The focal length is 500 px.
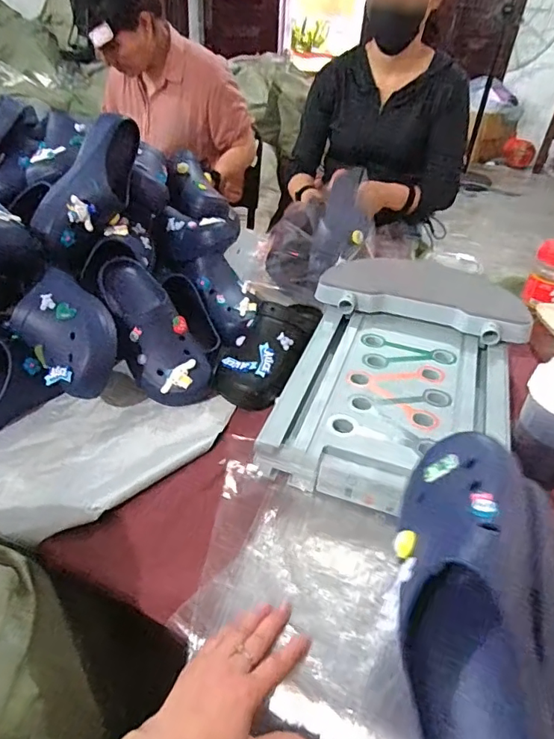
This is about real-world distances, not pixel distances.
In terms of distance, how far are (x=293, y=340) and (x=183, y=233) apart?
0.358 meters

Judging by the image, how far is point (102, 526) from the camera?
0.588 m

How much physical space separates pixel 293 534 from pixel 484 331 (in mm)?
462

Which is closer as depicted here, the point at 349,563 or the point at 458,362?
the point at 349,563

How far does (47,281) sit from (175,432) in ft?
0.980

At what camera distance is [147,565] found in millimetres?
553

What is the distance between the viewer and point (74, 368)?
2.215 ft

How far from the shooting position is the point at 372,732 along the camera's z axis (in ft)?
1.439

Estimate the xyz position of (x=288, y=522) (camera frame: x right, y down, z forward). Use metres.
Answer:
(0.013, 0.185, 0.598)

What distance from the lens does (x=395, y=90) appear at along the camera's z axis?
1.325 m

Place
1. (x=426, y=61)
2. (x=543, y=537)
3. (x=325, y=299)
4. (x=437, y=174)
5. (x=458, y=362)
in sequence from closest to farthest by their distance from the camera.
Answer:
(x=543, y=537) → (x=458, y=362) → (x=325, y=299) → (x=426, y=61) → (x=437, y=174)

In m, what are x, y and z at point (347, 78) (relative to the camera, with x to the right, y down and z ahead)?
(0.180, -0.755, 1.345)

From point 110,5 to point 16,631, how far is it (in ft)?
4.993

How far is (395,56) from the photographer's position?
1274 millimetres

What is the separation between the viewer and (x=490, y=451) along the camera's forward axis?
1.493 ft

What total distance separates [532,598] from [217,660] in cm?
26.9

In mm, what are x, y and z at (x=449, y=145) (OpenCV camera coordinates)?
(456, -594, 1386)

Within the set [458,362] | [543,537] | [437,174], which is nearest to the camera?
[543,537]

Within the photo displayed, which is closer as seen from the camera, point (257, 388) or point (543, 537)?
point (543, 537)

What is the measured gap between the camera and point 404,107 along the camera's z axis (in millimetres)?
1345

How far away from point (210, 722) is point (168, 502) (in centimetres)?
26.1

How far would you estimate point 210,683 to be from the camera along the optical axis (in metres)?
0.425

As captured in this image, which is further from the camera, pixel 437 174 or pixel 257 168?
pixel 257 168
